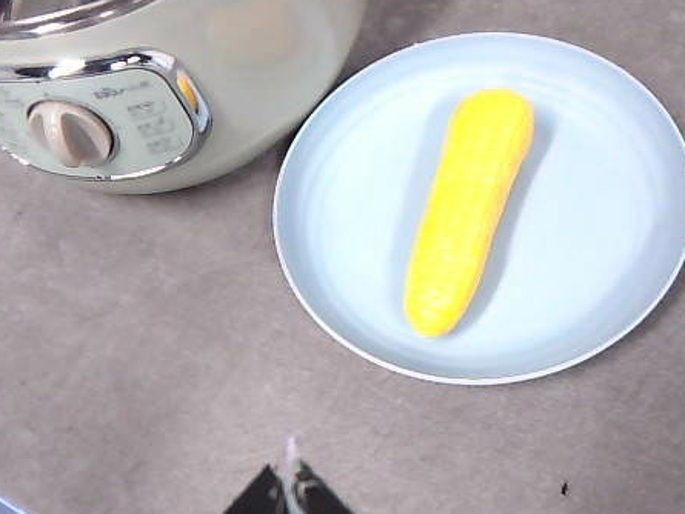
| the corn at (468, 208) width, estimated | 3.6cm |
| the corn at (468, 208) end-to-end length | 13.1cm |
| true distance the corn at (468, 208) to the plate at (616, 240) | 7.9cm |
